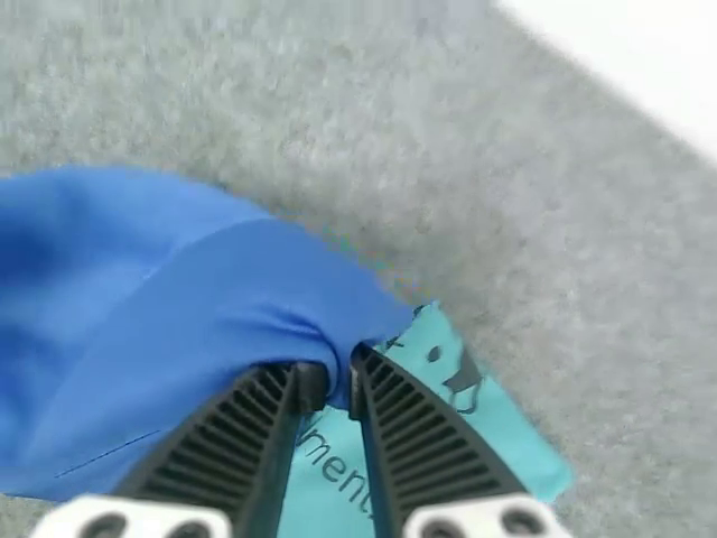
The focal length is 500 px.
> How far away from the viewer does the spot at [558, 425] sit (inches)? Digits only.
13.2
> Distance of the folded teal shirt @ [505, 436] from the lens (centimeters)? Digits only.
29.7
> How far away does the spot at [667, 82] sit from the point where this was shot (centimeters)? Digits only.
40.0
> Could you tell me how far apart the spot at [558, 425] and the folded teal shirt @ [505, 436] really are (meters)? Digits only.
0.059
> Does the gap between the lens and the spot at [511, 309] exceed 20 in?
No.
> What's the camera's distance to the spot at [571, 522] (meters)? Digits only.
0.329
